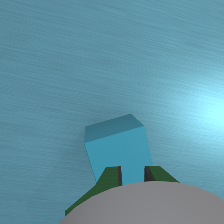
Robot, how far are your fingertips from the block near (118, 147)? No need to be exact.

3 centimetres

